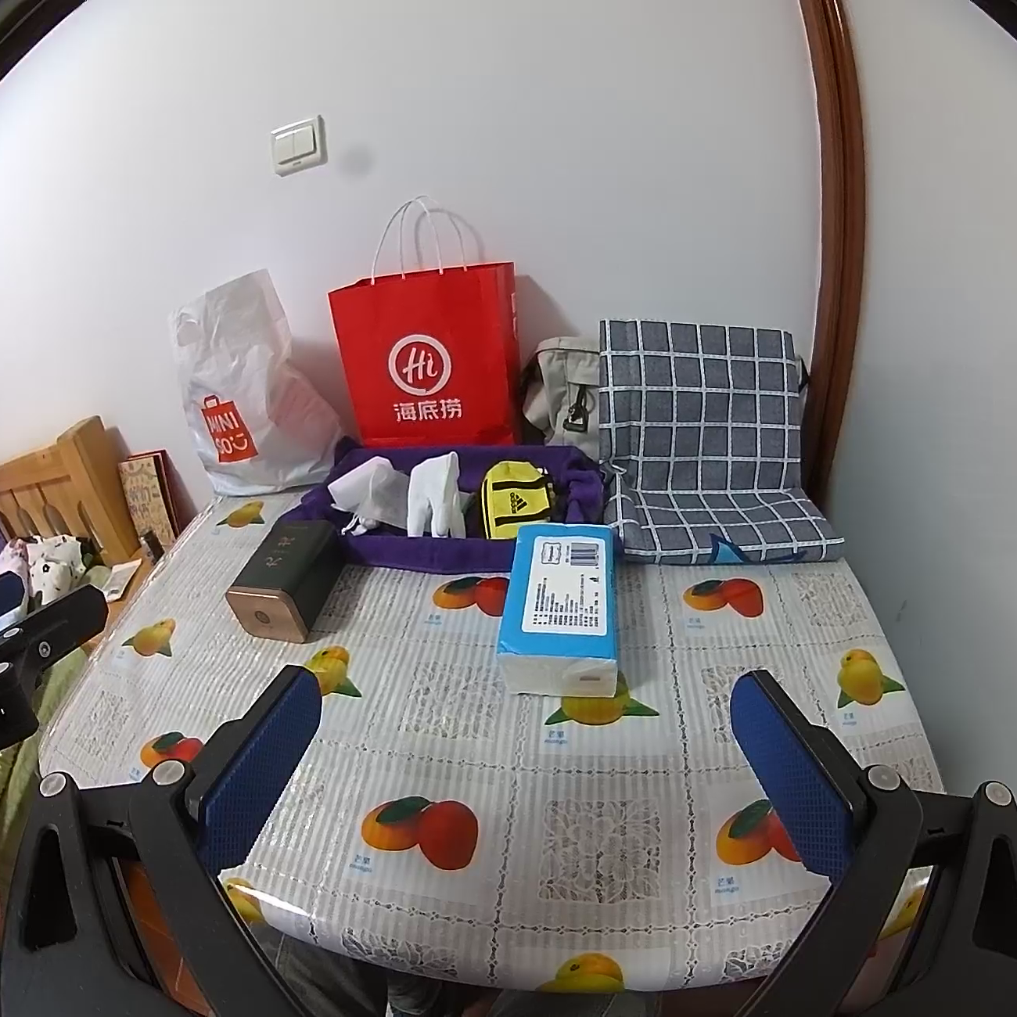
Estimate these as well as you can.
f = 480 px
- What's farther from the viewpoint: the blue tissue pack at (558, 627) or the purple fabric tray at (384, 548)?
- The more distant is the purple fabric tray.
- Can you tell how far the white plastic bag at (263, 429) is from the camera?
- It's 56.6 cm away.
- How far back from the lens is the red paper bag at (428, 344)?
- That's 57.4 cm.
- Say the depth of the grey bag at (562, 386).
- Roughly 61.6 cm from the viewpoint.
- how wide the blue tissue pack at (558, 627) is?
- 8.8 cm or so.
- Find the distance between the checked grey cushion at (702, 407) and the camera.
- I'd estimate 54.5 cm.
